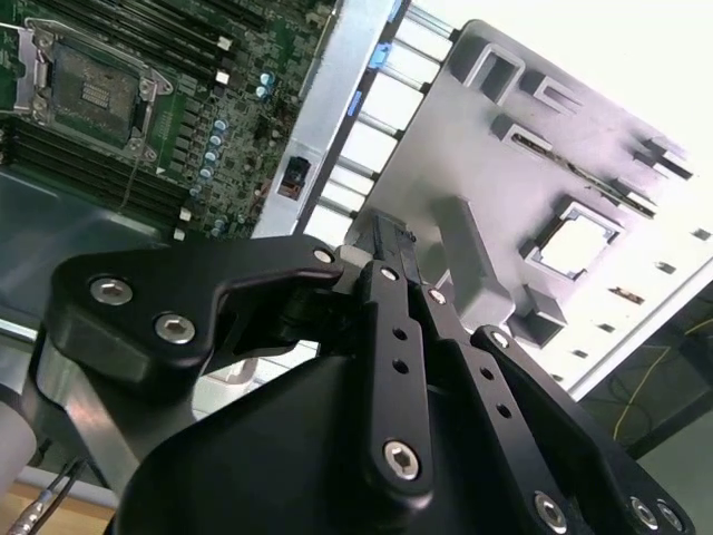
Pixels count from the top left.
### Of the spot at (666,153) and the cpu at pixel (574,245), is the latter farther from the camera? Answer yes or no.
yes

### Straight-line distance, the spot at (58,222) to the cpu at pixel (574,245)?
about 41.6 cm

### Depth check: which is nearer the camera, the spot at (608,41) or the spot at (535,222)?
the spot at (608,41)

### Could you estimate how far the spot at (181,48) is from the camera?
about 30.3 cm

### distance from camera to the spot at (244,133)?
about 33.5 cm

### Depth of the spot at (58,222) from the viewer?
about 33.7 cm

